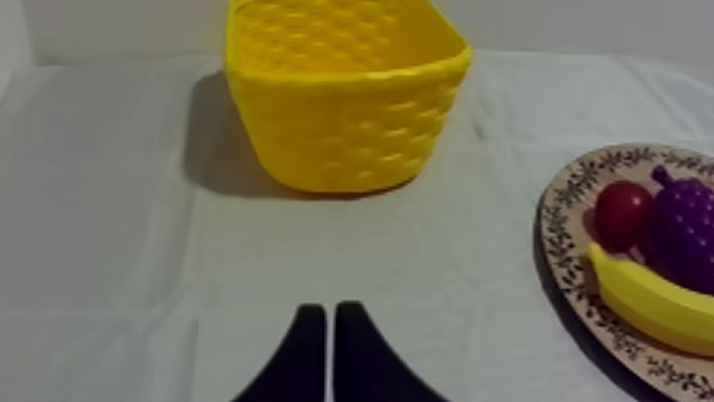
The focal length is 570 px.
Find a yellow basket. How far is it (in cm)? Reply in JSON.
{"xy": [348, 56], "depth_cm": 59.3}
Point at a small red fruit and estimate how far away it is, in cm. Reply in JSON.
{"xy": [624, 205], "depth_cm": 38.6}
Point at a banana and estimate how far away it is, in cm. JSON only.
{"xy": [701, 323], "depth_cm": 29.7}
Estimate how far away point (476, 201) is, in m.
0.449
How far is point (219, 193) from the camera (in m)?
0.459
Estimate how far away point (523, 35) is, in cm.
67.2
